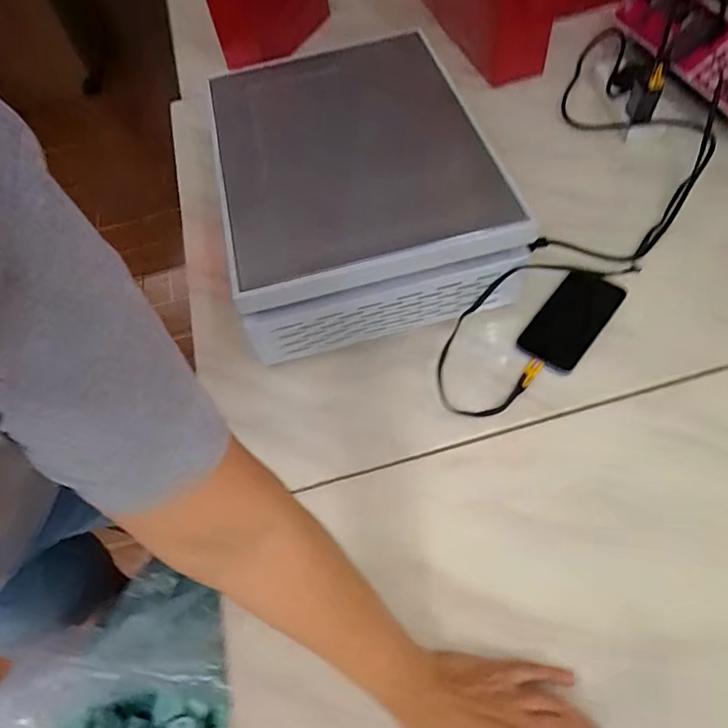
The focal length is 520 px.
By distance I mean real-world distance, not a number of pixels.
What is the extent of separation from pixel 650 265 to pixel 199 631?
0.679 meters

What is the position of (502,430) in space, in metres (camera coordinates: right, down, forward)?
(0.149, 0.071, 0.560)

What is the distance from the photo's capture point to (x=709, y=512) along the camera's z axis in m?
0.490

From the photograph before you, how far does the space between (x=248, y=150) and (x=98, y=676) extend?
2.119 feet

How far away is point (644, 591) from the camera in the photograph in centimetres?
46.0

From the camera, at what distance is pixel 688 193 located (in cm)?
67.2

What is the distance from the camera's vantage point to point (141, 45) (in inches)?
39.49

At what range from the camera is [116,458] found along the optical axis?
231 mm

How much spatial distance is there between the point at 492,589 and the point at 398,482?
0.434 feet

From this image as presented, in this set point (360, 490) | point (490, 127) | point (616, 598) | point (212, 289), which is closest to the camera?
point (616, 598)

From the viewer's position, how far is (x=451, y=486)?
0.529 meters

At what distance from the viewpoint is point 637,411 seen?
21.84 inches

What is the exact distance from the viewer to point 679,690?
1.355 ft

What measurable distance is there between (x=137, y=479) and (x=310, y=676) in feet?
0.988

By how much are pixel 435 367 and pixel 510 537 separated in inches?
7.75

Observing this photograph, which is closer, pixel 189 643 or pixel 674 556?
pixel 674 556

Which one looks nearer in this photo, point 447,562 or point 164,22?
point 447,562

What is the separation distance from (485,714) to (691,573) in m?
0.225

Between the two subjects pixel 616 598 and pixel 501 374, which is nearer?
pixel 616 598

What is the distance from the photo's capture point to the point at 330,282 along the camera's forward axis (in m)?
0.523

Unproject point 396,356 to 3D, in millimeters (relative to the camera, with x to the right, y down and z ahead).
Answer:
(38, -8, 603)

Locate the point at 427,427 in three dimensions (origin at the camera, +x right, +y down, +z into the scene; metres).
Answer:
(0.068, 0.068, 0.564)

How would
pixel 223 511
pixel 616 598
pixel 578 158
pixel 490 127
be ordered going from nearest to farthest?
pixel 223 511 < pixel 616 598 < pixel 578 158 < pixel 490 127
